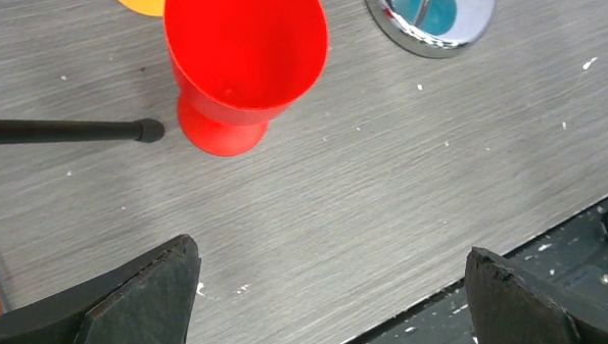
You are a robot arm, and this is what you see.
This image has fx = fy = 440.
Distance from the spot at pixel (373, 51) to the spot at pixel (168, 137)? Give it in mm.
The direct distance between the spot at pixel (168, 137) and the spot at pixel (373, 51) works out to 205 mm.
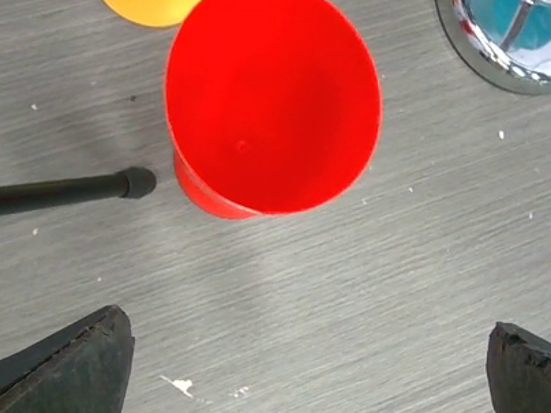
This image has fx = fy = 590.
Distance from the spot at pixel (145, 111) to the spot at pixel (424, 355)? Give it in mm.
The direct distance between the spot at pixel (424, 355) and the spot at pixel (145, 111) works out to 244 mm.
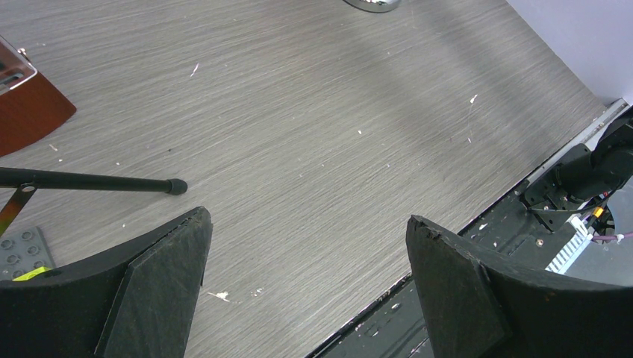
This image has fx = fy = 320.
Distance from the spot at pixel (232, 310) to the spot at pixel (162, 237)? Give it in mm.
The direct distance between the spot at pixel (162, 237) and the spot at pixel (232, 310) works out to 259 mm.
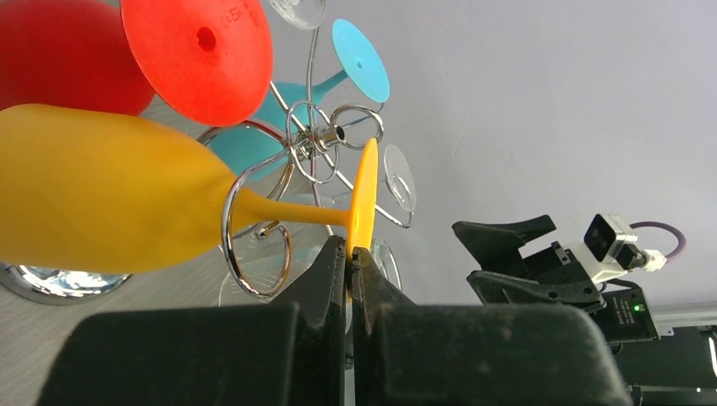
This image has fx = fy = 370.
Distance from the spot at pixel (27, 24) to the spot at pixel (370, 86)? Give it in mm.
The direct distance between the spot at pixel (370, 86) and the spot at pixel (27, 24) works out to 213 mm.
